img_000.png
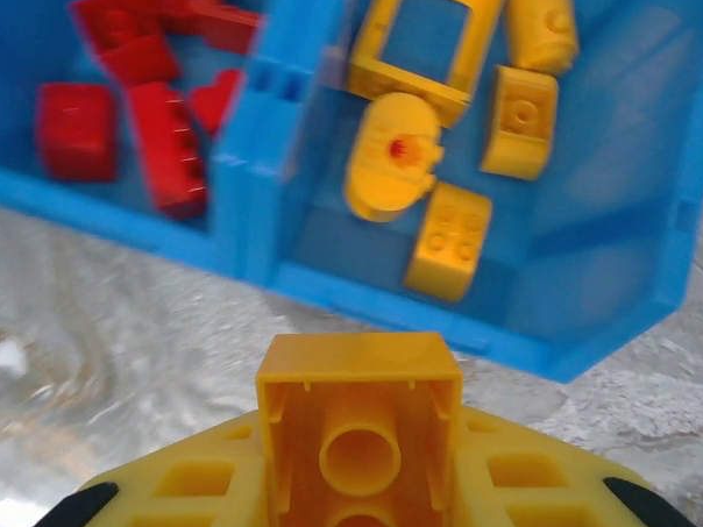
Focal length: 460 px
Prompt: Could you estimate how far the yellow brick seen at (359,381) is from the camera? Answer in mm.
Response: About 72 mm.

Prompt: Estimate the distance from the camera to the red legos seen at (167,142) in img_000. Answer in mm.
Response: About 223 mm.

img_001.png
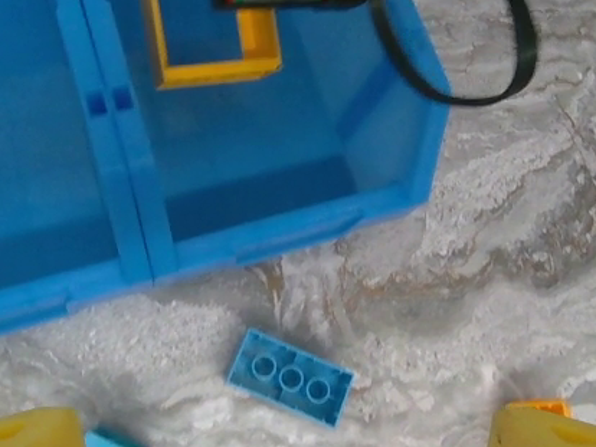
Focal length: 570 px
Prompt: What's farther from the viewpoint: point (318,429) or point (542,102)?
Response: Point (542,102) is more distant.

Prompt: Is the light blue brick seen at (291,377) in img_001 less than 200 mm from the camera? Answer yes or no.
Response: no

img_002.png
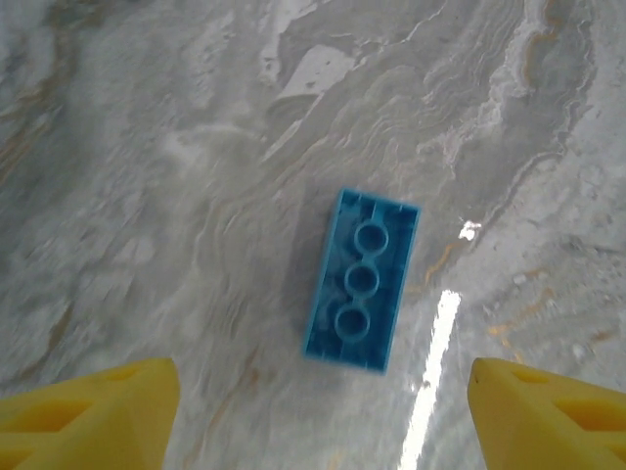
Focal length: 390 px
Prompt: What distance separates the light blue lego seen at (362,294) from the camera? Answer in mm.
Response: The camera is 142 mm from the light blue lego seen at (362,294).

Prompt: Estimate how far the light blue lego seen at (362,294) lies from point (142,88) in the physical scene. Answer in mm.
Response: Best guess: 127 mm.

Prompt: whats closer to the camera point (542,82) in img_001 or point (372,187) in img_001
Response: Point (372,187) in img_001 is closer to the camera.

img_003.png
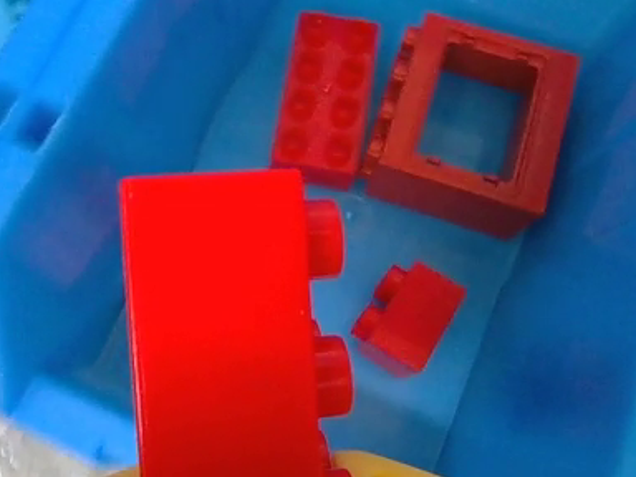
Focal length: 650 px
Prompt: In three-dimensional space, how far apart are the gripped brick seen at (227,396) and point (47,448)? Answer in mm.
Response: Straight line: 188 mm.

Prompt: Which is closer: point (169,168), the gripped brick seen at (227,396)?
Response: It looks like the gripped brick seen at (227,396) is nearer.

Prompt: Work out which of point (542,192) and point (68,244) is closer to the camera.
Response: The closer one is point (68,244).

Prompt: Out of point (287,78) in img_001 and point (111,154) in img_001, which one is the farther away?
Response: It would be point (287,78) in img_001.

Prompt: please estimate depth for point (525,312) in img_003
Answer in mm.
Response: Roughly 217 mm.

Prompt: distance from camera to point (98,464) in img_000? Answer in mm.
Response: Looks like 237 mm.

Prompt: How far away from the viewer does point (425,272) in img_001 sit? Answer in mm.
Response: It's 361 mm away.

